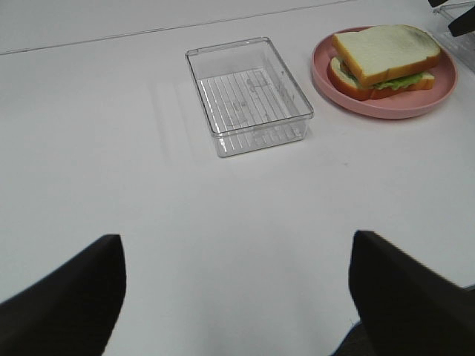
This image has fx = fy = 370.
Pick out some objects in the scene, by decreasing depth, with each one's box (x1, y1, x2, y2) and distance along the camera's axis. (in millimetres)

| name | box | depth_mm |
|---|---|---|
| pink plate | [312, 34, 457, 119] | 526 |
| sandwich | [327, 24, 442, 100] | 511 |

